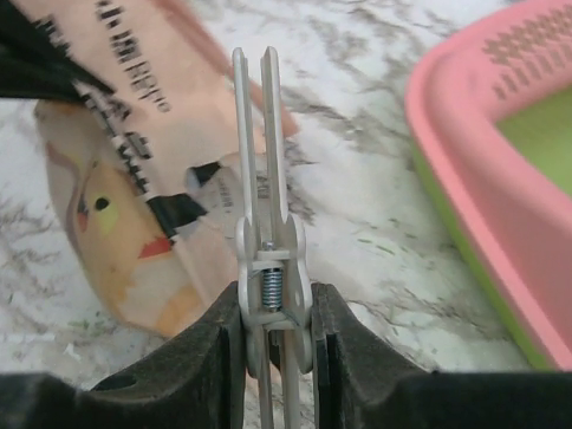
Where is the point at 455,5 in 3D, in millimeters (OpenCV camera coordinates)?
(176, -216, 481)

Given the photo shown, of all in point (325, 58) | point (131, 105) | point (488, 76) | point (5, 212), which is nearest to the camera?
point (131, 105)

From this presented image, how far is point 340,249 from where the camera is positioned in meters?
0.381

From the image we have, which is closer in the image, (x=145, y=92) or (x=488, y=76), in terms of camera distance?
(x=145, y=92)

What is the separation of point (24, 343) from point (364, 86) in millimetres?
358

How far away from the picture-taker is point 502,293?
29.1cm

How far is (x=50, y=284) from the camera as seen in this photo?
366 millimetres

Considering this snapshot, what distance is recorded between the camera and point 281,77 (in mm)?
441

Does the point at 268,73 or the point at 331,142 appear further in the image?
the point at 331,142

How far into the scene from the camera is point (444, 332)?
35.7 cm

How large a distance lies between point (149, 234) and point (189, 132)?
0.061m

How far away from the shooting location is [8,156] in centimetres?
40.5

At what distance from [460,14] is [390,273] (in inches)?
11.34

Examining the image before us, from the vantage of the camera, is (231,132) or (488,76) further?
(488,76)

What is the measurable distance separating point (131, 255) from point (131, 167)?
0.050m

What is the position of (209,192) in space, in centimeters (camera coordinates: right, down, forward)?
(-4.3, -1.2, 26.4)

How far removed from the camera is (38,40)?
0.689 ft

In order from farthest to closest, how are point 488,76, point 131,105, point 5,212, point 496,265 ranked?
1. point 5,212
2. point 488,76
3. point 496,265
4. point 131,105

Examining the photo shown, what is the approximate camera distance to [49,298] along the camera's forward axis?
1.186ft

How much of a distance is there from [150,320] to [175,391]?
0.675 feet

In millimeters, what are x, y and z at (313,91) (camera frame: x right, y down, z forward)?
(26, -114, 437)

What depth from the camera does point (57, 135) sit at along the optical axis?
0.915ft

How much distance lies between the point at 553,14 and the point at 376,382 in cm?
39.0
